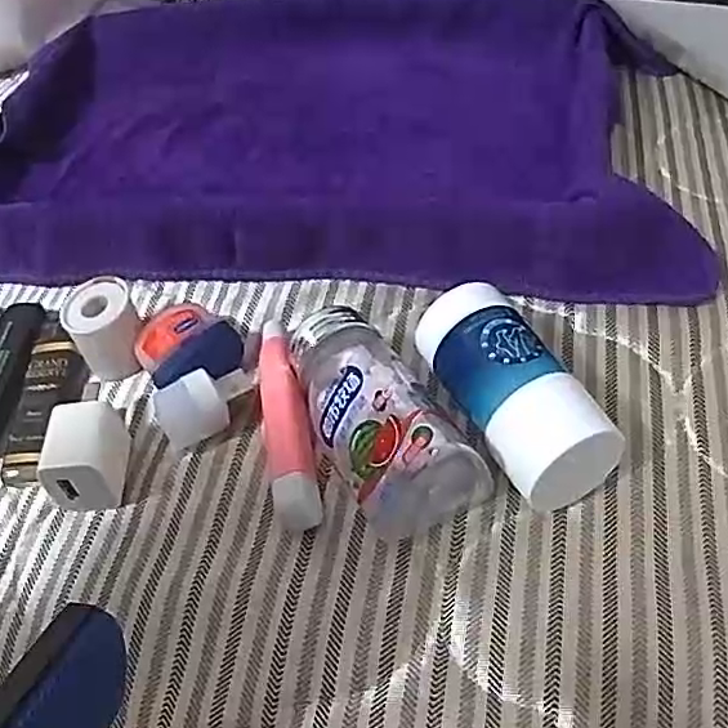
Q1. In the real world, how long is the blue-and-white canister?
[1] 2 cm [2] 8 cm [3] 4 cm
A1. 2

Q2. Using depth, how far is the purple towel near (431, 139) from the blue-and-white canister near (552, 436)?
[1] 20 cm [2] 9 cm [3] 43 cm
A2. 1

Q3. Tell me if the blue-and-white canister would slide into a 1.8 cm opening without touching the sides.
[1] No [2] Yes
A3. 1

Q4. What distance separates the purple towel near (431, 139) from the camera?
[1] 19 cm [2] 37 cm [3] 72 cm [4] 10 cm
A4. 2

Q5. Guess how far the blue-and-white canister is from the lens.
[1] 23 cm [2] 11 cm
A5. 1

